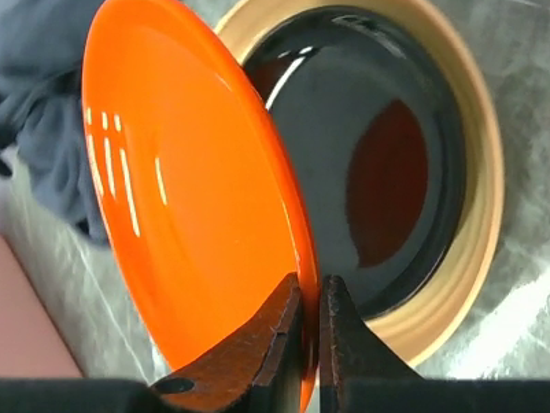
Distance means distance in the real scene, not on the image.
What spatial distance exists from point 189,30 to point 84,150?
0.267 metres

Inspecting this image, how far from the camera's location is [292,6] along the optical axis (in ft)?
0.865

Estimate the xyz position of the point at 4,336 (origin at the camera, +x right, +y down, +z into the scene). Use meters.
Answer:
(-0.233, 0.114, 0.490)

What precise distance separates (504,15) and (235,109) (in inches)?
4.99

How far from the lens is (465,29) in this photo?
0.748ft

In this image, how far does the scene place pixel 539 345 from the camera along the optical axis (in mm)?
216

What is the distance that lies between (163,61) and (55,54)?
0.762 feet

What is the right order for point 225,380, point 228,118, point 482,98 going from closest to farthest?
point 225,380, point 228,118, point 482,98

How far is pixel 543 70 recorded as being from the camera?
0.206m

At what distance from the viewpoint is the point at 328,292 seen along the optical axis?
0.406 ft

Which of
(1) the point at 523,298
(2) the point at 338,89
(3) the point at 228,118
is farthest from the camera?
(2) the point at 338,89

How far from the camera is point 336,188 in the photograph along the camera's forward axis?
26.4 centimetres

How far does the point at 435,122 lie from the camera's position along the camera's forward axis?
21.6cm

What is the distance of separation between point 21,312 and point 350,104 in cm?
40.5

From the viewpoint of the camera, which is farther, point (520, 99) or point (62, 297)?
point (62, 297)

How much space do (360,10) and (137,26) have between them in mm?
100

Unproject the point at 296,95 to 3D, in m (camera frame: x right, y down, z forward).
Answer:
(0.011, -0.056, 0.273)

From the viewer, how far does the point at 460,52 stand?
0.657 feet

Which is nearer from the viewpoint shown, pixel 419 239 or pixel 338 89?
pixel 419 239

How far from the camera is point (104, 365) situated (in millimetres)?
474

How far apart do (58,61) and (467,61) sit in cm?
29.0

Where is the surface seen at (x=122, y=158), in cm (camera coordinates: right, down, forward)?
(-6.2, -2.0, 22.9)

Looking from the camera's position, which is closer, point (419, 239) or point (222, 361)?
point (222, 361)
